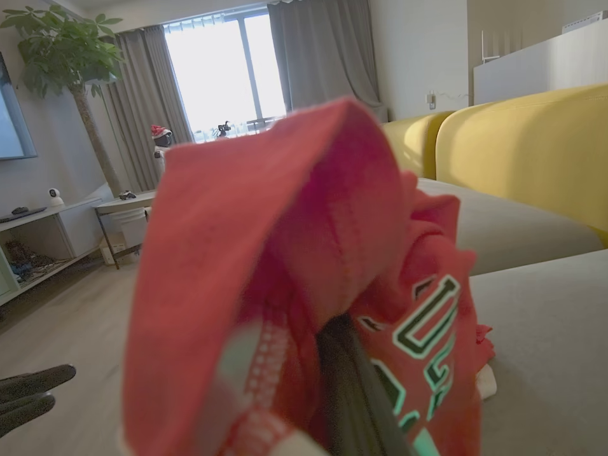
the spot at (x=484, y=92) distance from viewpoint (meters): 1.73
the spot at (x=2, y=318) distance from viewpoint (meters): 1.76
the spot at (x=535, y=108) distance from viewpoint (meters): 0.97
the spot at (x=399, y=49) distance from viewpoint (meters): 2.87
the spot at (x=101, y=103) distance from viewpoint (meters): 3.24
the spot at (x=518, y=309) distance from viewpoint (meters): 0.46
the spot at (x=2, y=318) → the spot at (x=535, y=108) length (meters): 2.74
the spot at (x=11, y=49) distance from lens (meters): 2.30
